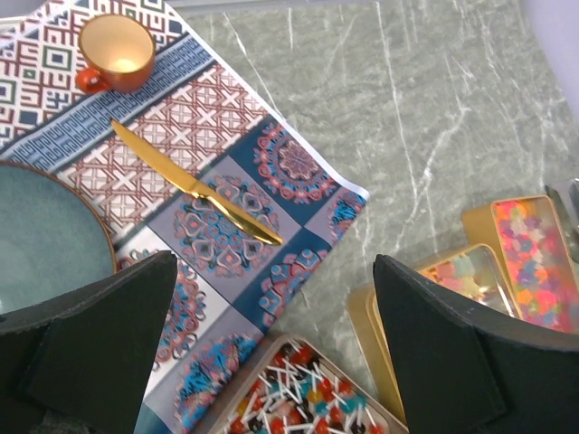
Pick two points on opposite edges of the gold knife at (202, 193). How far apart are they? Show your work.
Actual span ≈ 20.3 cm
Edge pixels: (114, 130), (274, 244)
Span in the image = sqrt((274 - 114)^2 + (244 - 130)^2) = 196 px
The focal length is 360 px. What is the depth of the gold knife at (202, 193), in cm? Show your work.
Depth = focal length * actual span / span in the image = 360 * 20.3 / 196 = 37.3 cm
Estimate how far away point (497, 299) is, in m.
0.44
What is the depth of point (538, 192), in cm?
54.9
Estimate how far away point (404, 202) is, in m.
0.46
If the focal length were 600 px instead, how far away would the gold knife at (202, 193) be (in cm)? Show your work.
Depth = focal length * actual span / span in the image = 600 * 20.3 / 196 = 62.1 cm
